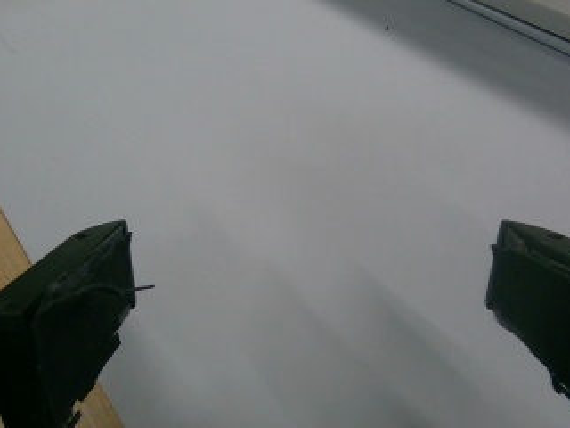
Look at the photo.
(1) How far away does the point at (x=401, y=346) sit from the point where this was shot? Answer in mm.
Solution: 128 millimetres
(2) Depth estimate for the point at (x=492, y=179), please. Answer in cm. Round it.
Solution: 16 centimetres
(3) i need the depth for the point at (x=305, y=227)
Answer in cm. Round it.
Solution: 15 centimetres
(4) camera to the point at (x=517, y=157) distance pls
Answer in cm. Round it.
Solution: 16 centimetres
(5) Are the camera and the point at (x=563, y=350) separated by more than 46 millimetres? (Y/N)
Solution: Y
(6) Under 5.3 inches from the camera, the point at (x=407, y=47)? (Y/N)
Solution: N
